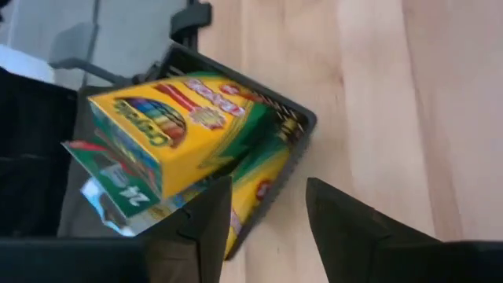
**Question:** How far do I shift left or right to line up with the top box @ (169, 130), in cm? Roughly is fine. Number only. Use signs: + is right.
**Answer:** -5

**Question:** Distance of the top box @ (169, 130) from the lens, in cm? Roughly is fine. Number only.
**Answer:** 14

